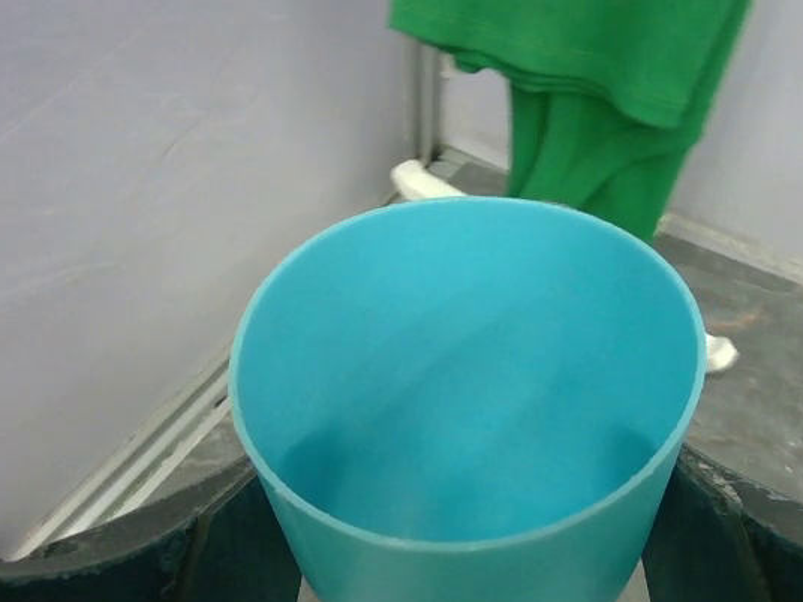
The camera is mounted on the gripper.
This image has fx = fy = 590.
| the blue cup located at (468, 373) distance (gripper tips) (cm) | 1.6 |
